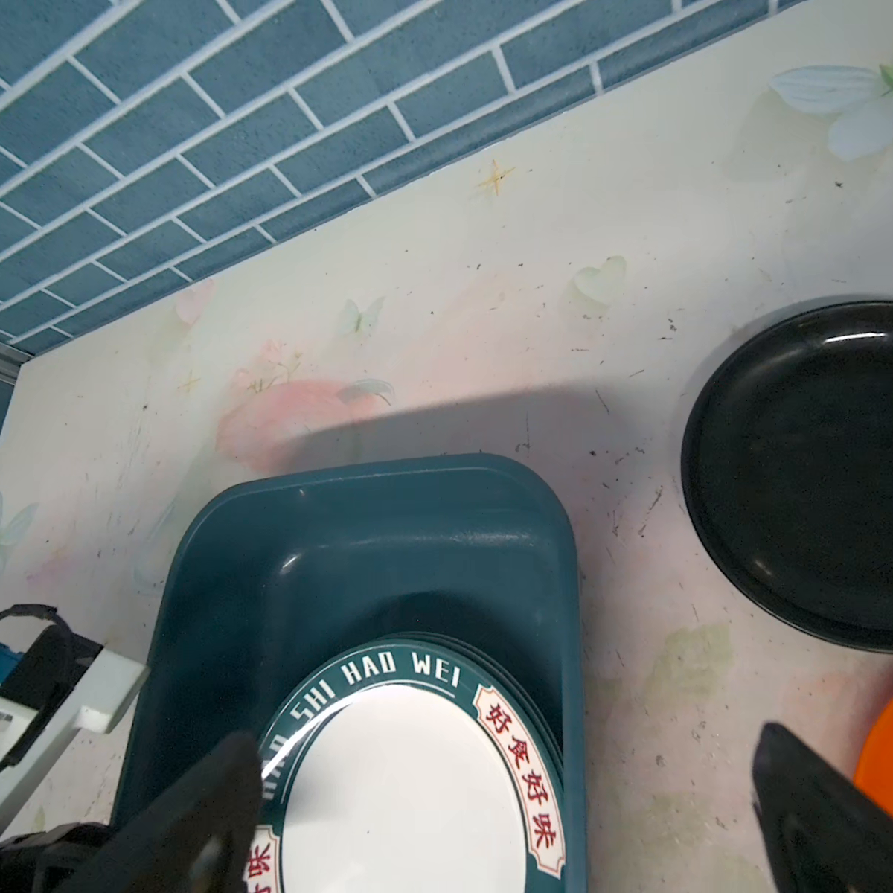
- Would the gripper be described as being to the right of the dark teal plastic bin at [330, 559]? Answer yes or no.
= yes
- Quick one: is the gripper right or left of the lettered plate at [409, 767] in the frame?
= right
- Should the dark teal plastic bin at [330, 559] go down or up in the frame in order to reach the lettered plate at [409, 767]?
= down
